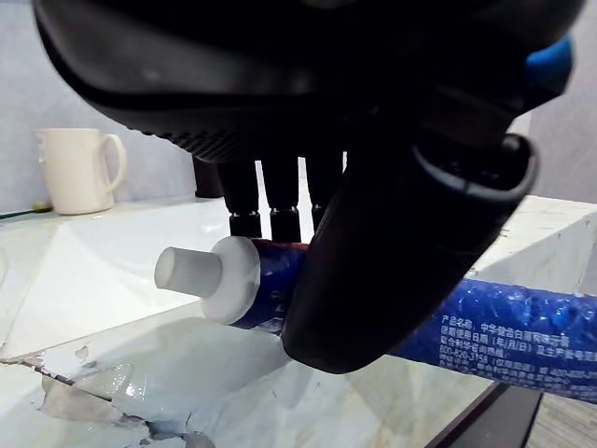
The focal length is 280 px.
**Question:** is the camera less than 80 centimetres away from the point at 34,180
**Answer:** Yep

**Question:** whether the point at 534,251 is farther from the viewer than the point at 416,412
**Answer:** Yep

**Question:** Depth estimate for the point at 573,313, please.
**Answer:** Looks like 9.4 centimetres.

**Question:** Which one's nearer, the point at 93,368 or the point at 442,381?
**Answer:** The point at 93,368 is the nearer one.

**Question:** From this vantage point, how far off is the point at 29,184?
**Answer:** Its depth is about 43.0 centimetres.

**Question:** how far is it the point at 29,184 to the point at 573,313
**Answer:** It's about 63.4 centimetres.

